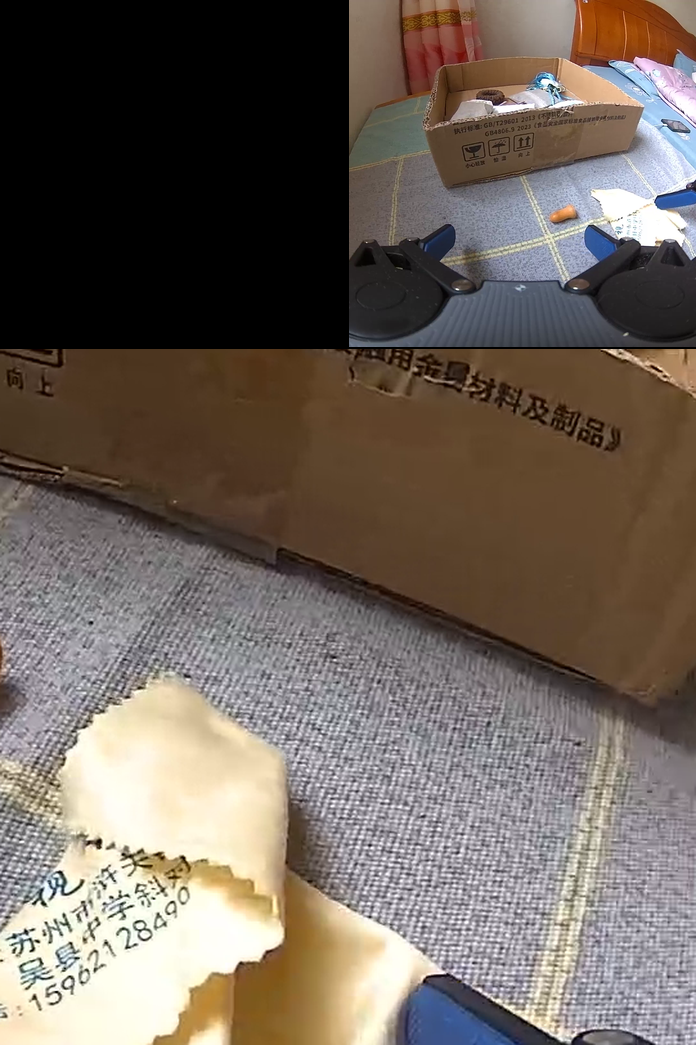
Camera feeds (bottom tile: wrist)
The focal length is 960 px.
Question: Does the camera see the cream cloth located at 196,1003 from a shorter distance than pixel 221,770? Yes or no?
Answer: yes

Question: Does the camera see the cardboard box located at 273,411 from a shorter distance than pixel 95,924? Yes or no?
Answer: no

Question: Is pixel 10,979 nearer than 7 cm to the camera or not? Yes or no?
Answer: no

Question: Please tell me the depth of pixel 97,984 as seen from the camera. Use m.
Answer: 0.133 m

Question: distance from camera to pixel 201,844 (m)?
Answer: 0.147 m

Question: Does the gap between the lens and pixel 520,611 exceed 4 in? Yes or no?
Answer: yes

